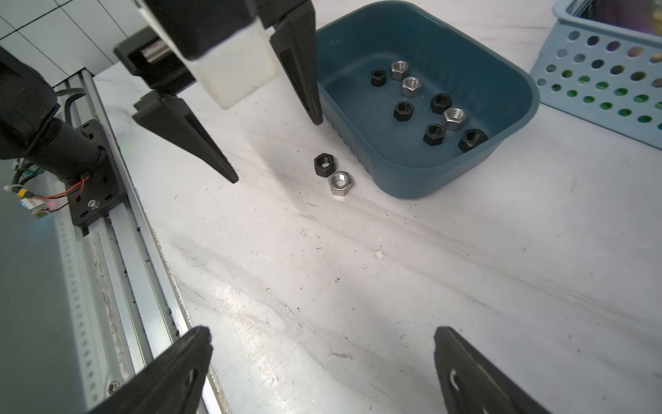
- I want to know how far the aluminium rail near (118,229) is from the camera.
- about 29.8 cm
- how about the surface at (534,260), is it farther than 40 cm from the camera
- no
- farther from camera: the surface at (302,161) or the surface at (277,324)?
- the surface at (302,161)
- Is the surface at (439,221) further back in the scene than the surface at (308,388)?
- yes
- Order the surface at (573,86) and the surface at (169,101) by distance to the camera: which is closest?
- the surface at (169,101)
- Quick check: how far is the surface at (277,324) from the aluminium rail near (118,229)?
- about 24.7 cm
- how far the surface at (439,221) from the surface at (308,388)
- about 18.5 cm
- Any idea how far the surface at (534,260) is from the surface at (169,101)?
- about 31.3 cm
